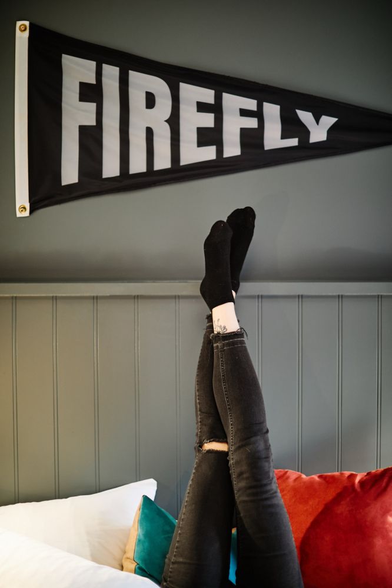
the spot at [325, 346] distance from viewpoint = 1.45 m
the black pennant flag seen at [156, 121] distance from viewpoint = 1.41 m
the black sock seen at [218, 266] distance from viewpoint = 1.28 m
